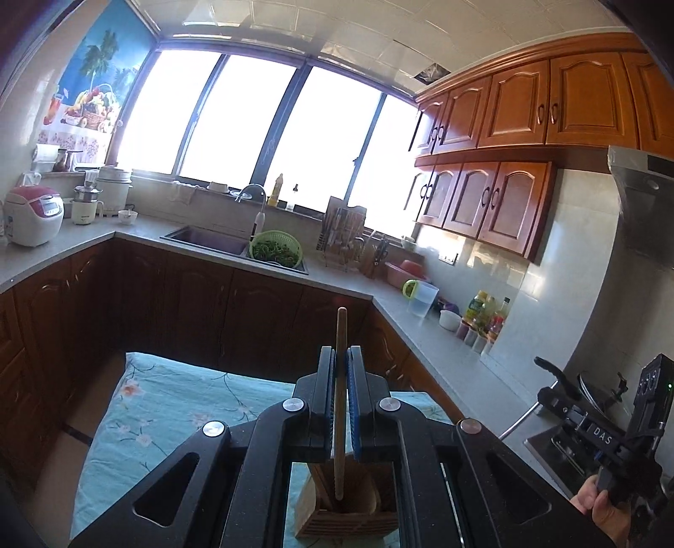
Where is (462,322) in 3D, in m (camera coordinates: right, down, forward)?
(0.594, 0.178, 1.148)

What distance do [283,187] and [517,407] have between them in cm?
174.8

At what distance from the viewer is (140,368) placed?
1.334 ft

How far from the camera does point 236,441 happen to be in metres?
0.063

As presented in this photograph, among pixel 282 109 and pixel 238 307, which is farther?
pixel 282 109

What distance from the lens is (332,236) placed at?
1.717 metres

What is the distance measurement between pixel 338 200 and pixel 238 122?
937 mm

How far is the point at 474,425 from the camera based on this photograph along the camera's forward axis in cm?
6.3

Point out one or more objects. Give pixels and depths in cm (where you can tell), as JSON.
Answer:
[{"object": "wooden utensil holder", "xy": [345, 516]}, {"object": "wooden chopstick", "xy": [339, 379]}, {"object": "pan", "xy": [589, 392]}, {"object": "green colander", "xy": [276, 248], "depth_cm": 151.3}, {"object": "pitcher", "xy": [421, 297], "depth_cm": 129.0}, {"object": "rice cooker", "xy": [33, 215]}]

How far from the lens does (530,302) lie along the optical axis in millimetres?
828

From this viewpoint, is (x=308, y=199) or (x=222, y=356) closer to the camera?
(x=222, y=356)

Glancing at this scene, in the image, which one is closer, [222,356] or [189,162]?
[222,356]

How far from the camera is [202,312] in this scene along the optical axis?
1.164 meters

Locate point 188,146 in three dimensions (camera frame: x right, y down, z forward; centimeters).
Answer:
(-108.3, -101.0, 154.2)

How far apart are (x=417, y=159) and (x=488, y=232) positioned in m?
0.892

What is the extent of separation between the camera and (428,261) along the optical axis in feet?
6.166

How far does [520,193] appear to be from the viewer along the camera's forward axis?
2.981 feet

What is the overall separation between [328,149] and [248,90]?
782mm
